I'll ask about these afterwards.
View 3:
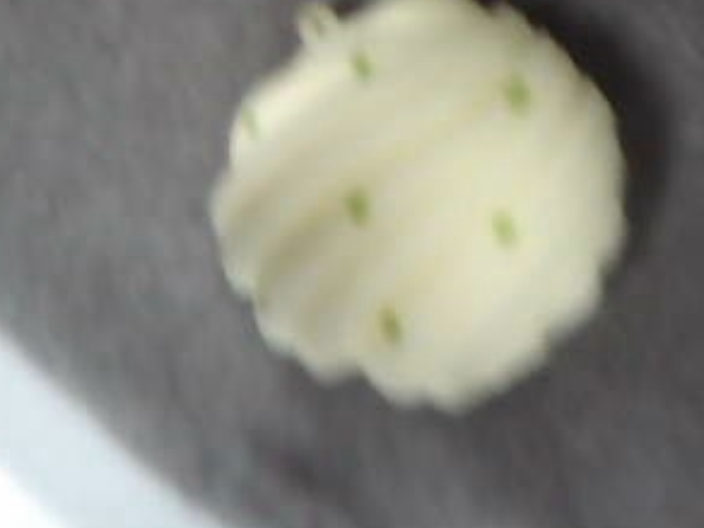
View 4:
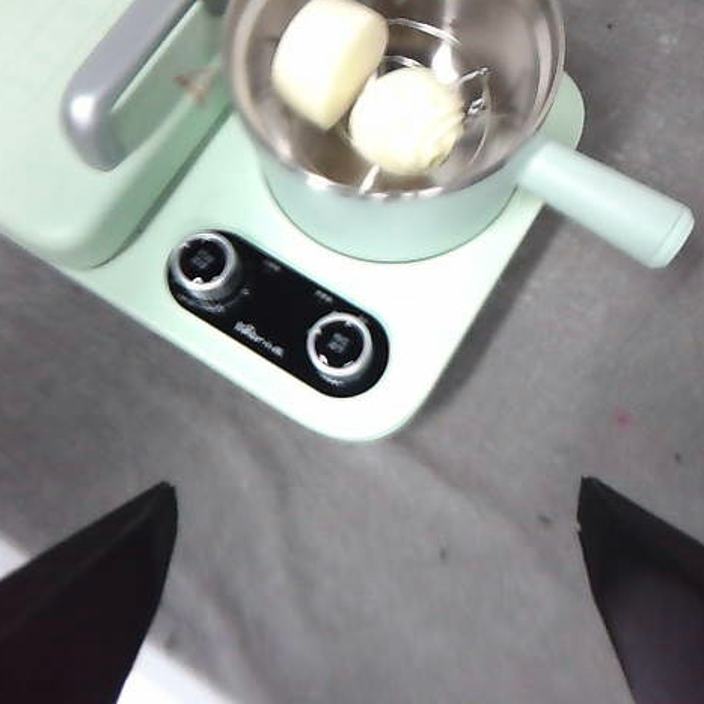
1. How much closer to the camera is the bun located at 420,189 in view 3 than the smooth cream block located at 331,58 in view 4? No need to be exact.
182 mm
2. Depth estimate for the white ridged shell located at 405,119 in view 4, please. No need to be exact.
325 mm
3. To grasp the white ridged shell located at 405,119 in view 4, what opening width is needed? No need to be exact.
53 mm
